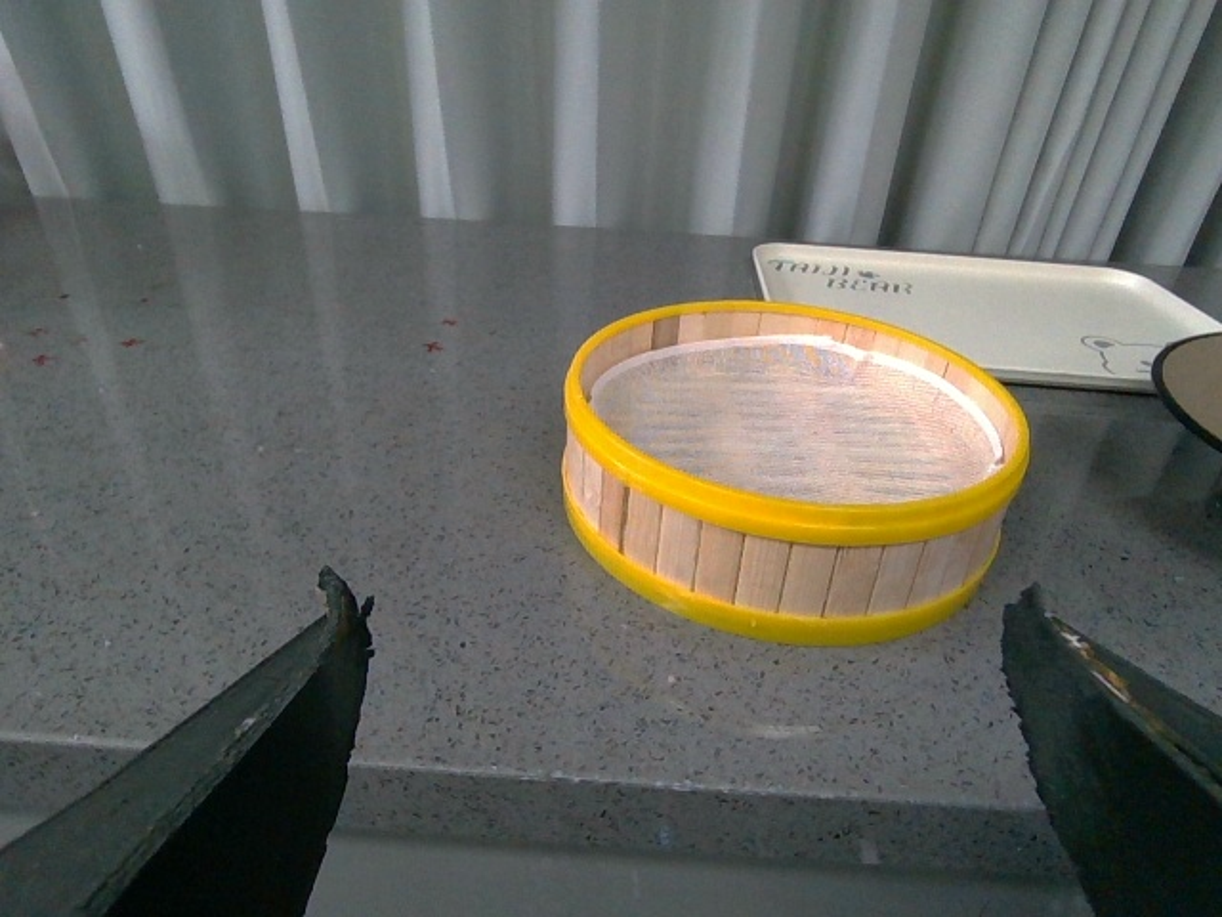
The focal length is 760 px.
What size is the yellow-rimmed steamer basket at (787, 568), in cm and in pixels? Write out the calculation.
True size ≈ 19.3 cm
Opposite edges: (566, 417), (999, 525)
Size in the image = √((999 − 566)² + (525 − 417)²) = 446 px
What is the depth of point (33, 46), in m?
0.758
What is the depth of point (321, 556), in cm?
35.0
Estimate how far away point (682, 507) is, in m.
0.299
